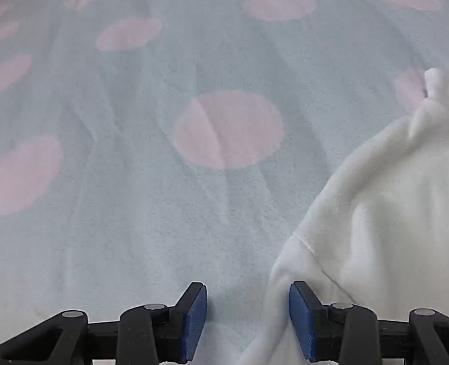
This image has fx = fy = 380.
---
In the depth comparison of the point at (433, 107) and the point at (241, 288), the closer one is the point at (241, 288).
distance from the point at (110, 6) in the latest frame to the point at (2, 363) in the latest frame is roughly 45 cm
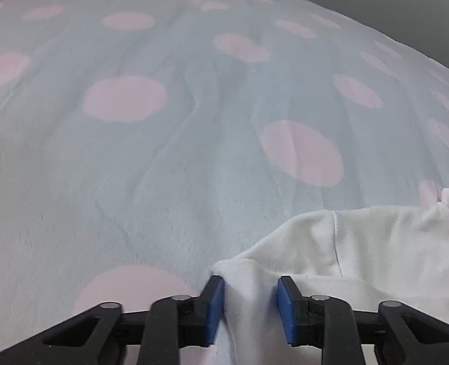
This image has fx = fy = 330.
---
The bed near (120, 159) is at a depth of 21 cm.
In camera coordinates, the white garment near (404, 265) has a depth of 19 cm.
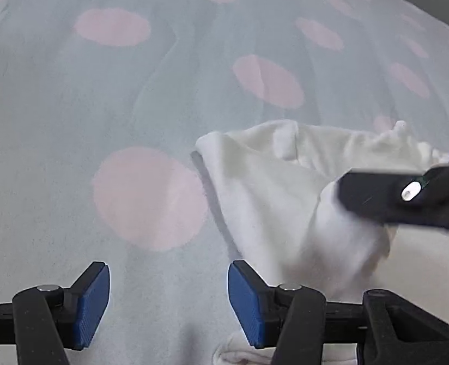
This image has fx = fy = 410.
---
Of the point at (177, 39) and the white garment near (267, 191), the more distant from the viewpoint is the point at (177, 39).
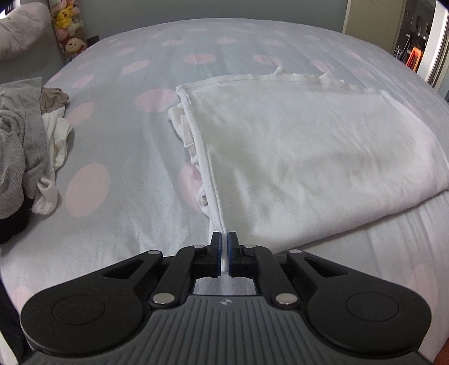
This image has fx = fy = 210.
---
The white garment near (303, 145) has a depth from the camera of 22 cm.
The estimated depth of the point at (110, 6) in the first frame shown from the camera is 42 cm.
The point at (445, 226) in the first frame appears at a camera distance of 16 cm.
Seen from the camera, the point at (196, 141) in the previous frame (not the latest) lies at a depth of 28 cm.
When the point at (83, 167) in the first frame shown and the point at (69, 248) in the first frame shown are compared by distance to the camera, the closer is the point at (69, 248) in the first frame shown.
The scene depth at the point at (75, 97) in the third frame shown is 27 cm.
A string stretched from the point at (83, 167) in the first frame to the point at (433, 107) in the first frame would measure 23 cm.
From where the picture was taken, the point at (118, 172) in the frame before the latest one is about 24 cm away.
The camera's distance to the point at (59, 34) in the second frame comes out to 33 cm.
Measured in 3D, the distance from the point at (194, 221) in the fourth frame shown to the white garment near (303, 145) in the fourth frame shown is 14 cm.
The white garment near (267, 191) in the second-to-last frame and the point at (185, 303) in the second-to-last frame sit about 10 cm from each other.
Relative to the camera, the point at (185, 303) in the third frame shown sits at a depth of 21 cm.
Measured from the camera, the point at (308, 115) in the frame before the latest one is 35 cm away.
